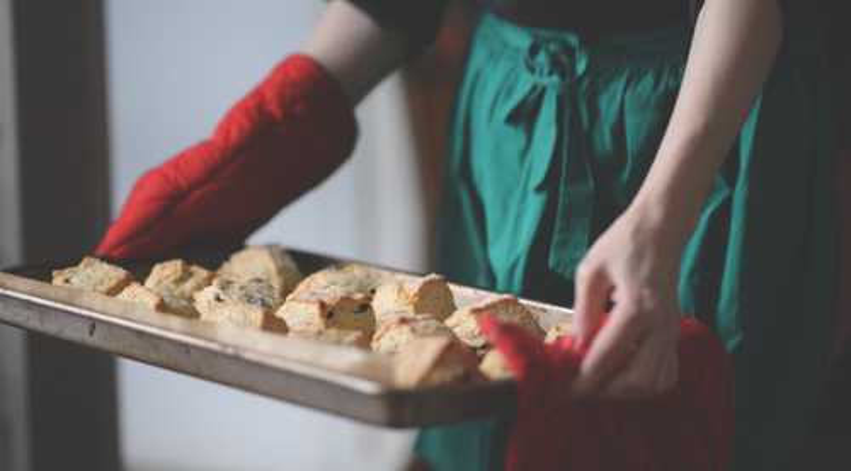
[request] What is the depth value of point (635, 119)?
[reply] 1.119 meters
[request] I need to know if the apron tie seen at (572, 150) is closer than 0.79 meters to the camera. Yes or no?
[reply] no
